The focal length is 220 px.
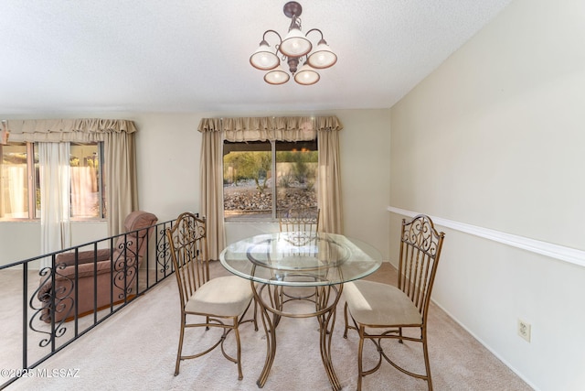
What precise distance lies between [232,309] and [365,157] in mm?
2883

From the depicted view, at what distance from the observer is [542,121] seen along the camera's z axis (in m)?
1.29

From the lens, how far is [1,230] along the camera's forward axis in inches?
139

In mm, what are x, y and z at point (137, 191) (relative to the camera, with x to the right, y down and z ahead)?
(-2517, -59, 3598)

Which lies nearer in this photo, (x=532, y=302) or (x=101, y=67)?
(x=532, y=302)

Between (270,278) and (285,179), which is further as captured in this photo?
(285,179)

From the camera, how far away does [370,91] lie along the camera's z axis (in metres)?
2.83

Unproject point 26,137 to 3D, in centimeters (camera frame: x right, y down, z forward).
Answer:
(-412, -89, 344)

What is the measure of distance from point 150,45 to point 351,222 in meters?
3.19

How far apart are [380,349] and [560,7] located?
7.54 ft

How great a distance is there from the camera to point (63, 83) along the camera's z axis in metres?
2.61

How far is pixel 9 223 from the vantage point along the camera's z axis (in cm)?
355

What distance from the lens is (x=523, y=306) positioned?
4.64ft

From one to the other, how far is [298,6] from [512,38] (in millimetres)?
1434

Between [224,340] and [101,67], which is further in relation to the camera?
[101,67]

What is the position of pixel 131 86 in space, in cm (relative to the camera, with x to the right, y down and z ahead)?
(-196, -132, 269)

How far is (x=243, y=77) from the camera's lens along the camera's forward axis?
2.47 meters

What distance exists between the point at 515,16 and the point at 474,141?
808mm

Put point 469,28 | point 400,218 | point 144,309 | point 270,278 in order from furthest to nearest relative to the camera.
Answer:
point 400,218 → point 144,309 → point 469,28 → point 270,278

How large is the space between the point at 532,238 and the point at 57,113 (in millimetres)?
5871

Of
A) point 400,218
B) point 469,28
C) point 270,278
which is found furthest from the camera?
point 400,218

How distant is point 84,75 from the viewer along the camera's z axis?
2.43 m

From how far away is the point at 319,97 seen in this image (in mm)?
3023
